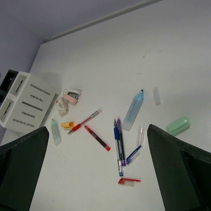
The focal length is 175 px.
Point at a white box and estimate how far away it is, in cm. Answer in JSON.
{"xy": [28, 107], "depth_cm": 56.8}
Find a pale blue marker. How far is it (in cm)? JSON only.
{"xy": [133, 110], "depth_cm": 41.3}
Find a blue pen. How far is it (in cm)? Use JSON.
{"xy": [117, 150], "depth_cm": 40.5}
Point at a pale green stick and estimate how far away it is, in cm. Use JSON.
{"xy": [55, 132], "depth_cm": 56.3}
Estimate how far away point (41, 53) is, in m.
0.883
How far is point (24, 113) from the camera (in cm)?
56.4
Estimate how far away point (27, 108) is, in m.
0.566
